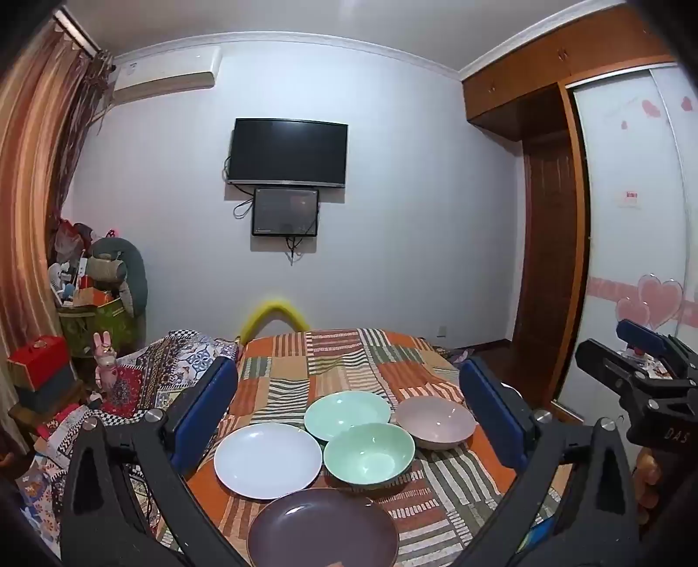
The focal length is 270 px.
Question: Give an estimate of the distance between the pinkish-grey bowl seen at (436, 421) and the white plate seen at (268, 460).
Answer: About 0.349 m.

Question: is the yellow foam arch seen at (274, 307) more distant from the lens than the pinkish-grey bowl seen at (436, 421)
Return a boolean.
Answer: True

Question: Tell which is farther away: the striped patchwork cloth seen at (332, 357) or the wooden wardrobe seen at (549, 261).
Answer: The wooden wardrobe.

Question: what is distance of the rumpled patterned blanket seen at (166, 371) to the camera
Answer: About 0.702 m.

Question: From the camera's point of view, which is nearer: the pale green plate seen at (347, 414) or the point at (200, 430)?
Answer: The point at (200, 430).

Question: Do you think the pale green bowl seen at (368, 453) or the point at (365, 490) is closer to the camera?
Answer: The point at (365, 490).

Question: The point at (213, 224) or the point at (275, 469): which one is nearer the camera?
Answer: The point at (275, 469).

